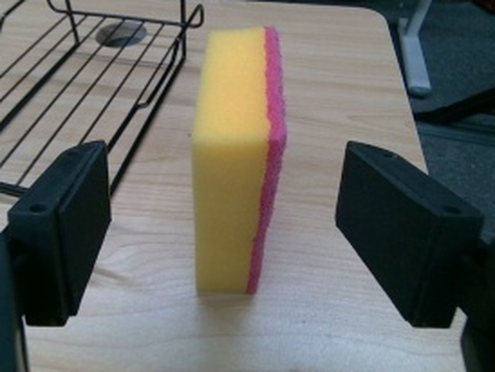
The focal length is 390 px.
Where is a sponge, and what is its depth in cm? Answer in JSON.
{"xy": [239, 123], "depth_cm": 12.3}
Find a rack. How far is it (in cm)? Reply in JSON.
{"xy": [64, 82], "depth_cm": 33.0}
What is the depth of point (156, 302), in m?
0.20
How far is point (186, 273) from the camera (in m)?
0.21
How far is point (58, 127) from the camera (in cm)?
29.2
